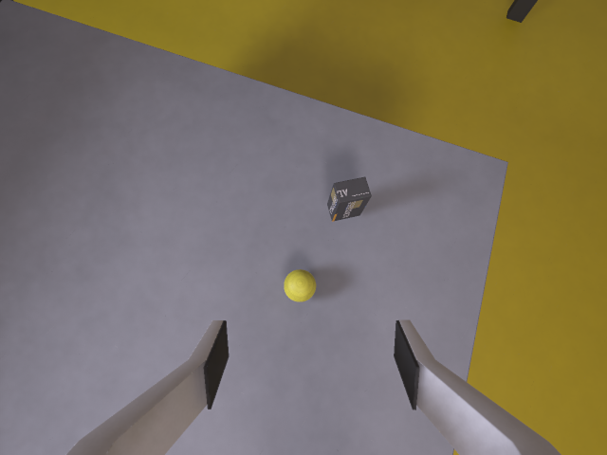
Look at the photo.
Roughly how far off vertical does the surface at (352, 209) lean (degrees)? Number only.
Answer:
0
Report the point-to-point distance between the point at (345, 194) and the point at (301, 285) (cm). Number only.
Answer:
12.9
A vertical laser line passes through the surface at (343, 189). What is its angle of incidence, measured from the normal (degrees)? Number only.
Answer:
0
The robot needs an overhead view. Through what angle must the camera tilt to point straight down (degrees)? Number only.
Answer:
18
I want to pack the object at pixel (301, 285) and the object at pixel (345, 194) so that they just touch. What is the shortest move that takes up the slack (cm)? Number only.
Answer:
8.7
